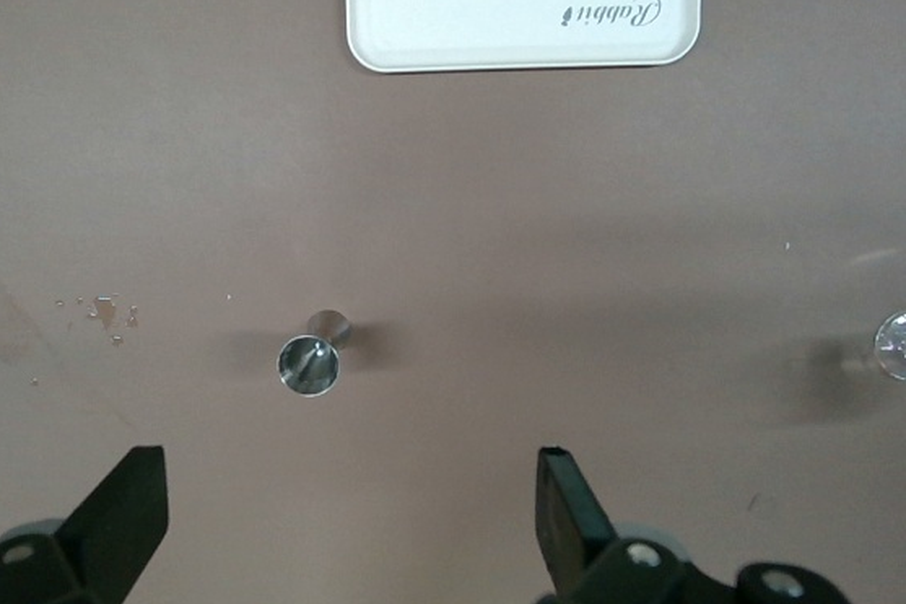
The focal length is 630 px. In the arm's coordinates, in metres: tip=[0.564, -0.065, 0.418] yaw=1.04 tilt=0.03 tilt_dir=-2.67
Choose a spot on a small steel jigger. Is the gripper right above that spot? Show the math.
Small steel jigger: at (306, 363)
Going straight down, the gripper lands at: (393, 283)
Gap right in the picture ~ -0.065 m
Gap up in the picture ~ -0.046 m
Picture right, in the arm's axes = (cos(yaw), sin(yaw)) = (cos(1.04), sin(1.04)) = (0.506, 0.862)
Picture up, in the arm's axes = (-sin(yaw), cos(yaw)) = (-0.862, 0.506)
Move = gap right * picture right + gap up * picture up = -0.065 * (0.506, 0.862) + (-0.046) * (-0.862, 0.506) = (0.007, -0.079) m
Goal = tip + move = (0.564, -0.065) + (0.007, -0.079) = (0.571, -0.144) m
Length of the move = sqrt(0.007**2 + (-0.079)**2) = 0.079 m
Lined up (within 0.02 m)? 0.079 >= 0.02, so no
